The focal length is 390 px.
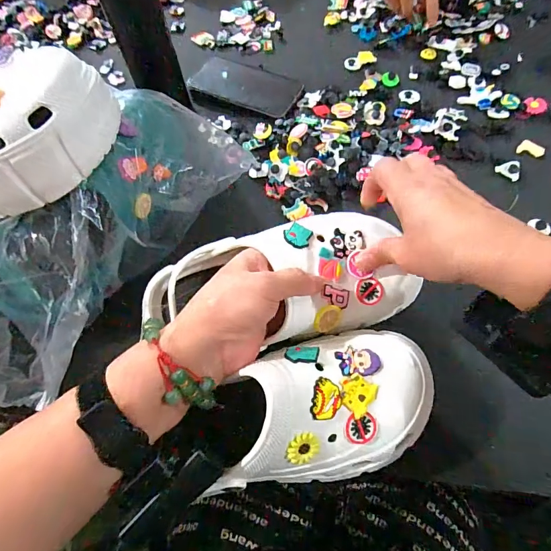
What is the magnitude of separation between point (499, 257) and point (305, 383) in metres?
0.15

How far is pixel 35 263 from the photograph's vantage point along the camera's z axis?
0.32m

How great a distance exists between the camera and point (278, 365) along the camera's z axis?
0.27 m

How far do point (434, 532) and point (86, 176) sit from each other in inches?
20.85

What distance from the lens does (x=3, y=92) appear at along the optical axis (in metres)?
0.28

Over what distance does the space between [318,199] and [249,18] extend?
383 mm

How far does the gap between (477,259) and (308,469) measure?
0.18 m

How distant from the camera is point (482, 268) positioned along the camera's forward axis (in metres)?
0.23

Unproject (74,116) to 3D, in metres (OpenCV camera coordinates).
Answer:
(-0.151, -0.119, 0.290)

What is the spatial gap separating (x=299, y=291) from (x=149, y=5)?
0.38m

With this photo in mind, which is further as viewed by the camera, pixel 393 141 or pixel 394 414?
pixel 393 141

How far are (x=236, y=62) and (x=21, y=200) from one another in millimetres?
409

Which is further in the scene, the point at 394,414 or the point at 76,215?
the point at 76,215

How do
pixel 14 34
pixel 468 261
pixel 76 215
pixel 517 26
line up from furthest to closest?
pixel 14 34
pixel 517 26
pixel 76 215
pixel 468 261

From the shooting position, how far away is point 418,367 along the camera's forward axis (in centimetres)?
29.2

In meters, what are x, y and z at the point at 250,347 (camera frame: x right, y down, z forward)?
(-0.018, 0.052, 0.277)

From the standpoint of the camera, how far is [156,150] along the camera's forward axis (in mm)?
387

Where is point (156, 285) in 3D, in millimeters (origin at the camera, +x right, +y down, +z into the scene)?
(-104, 9, 337)

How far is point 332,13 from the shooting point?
625 millimetres

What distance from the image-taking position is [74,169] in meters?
0.31

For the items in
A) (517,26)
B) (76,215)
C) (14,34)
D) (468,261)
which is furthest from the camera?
(14,34)

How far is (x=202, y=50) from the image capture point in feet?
1.99
